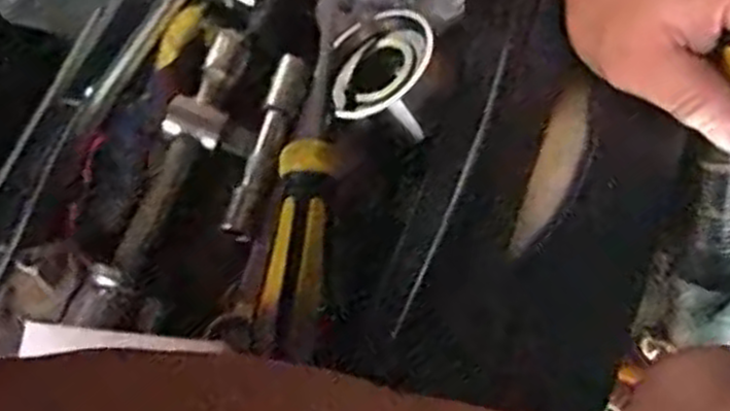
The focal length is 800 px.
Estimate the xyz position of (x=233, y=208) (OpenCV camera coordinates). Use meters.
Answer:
(-0.059, 0.002, 0.364)

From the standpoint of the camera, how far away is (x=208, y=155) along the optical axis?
380mm

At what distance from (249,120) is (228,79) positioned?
0.073 ft

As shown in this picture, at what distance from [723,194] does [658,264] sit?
0.156 ft

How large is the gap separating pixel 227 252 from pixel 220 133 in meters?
0.058

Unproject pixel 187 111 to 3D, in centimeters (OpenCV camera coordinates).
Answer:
(-8.2, -4.3, 38.2)

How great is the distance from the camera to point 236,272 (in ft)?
1.192

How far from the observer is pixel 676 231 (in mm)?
388

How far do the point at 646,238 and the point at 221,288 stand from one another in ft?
0.687

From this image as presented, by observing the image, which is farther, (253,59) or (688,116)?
(253,59)

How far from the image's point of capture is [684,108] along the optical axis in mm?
347

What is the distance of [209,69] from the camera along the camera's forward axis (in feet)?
1.270

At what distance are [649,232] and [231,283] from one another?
0.676 feet

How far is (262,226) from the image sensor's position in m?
0.366

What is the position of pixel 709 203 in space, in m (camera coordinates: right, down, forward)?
(0.164, -0.001, 0.376)

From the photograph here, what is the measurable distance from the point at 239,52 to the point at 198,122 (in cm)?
4.1

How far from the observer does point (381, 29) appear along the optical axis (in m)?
0.372

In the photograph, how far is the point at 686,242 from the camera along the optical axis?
388mm

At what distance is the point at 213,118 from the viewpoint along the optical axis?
384 mm
